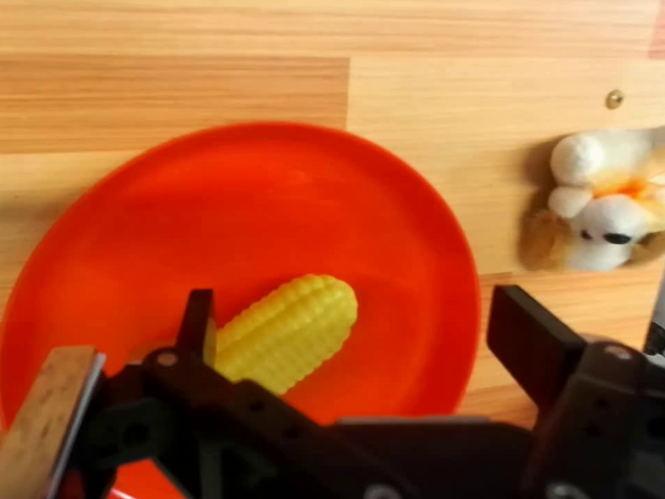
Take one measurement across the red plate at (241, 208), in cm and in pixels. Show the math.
Physical size ≈ 17.9 cm
Edge pixels: (18, 276), (475, 269)
Size in the image = √((475 - 18)² + (276 - 269)²) = 457 px
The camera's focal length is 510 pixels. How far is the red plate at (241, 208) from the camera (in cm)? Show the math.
Depth = focal length × physical size / size in the image = 510 × 17.9 / 457 = 20.0 cm
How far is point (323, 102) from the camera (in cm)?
19.6
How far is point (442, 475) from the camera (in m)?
0.083
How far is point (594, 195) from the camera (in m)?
0.221
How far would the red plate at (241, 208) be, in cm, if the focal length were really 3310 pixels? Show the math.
Depth = focal length × physical size / size in the image = 3310 × 17.9 / 457 = 129.6 cm
